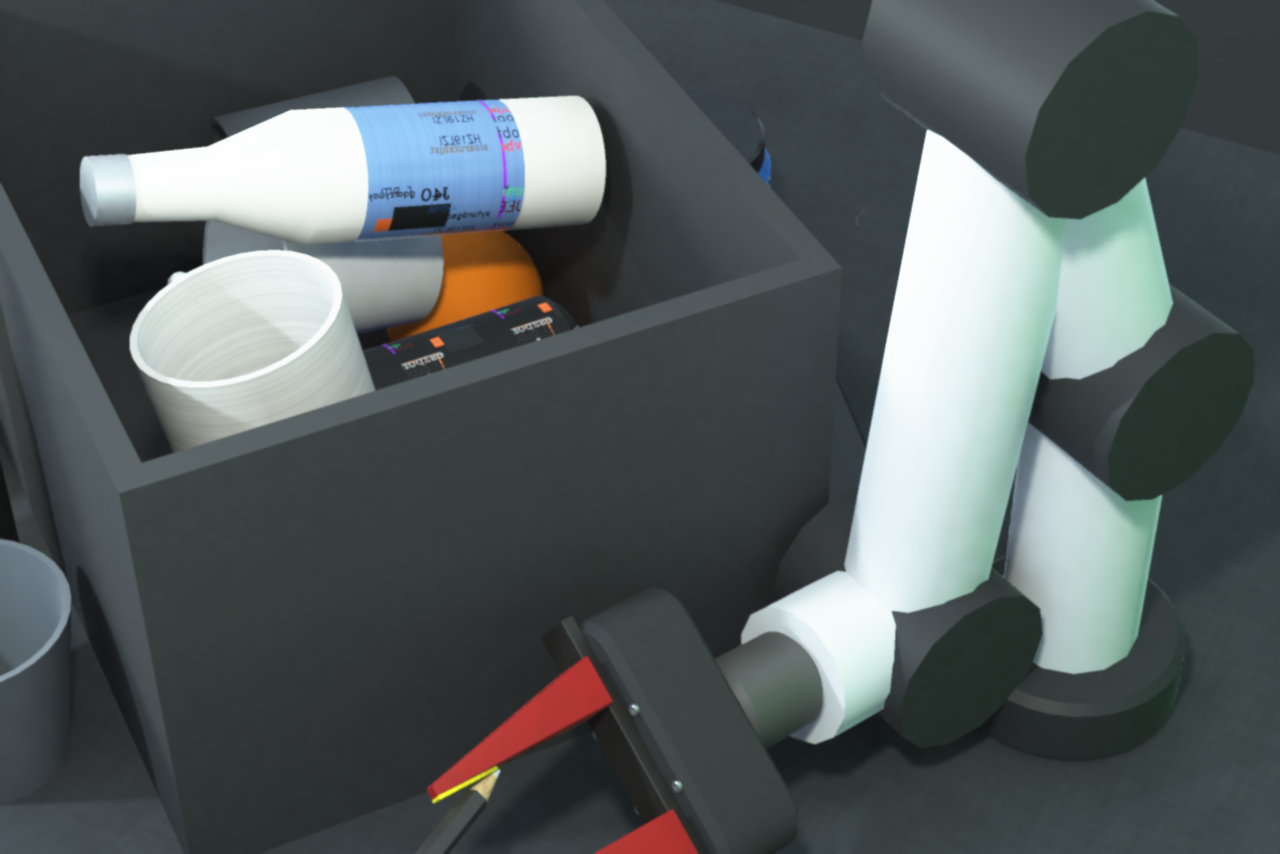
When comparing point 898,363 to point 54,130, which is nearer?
point 898,363

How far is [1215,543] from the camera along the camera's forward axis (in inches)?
47.62

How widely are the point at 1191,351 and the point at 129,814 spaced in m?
0.488

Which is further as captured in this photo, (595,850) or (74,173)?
(74,173)

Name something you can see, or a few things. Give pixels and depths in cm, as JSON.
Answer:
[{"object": "bottle", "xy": [370, 173], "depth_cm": 110.9}]

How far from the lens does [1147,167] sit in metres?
0.886

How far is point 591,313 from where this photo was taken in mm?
1277

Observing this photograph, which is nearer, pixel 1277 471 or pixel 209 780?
pixel 209 780

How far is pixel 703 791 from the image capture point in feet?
3.217

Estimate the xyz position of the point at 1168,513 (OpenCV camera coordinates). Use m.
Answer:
(0.256, 0.042, 1.225)

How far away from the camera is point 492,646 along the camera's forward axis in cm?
105.9

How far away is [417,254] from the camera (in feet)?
3.930

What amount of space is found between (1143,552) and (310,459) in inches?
14.05

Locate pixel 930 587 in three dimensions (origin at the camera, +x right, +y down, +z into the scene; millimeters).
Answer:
(119, 66, 1033)

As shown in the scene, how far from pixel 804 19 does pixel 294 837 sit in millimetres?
2244

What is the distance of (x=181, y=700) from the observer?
0.996m

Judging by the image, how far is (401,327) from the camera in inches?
49.44

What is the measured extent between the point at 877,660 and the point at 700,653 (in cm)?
8.0
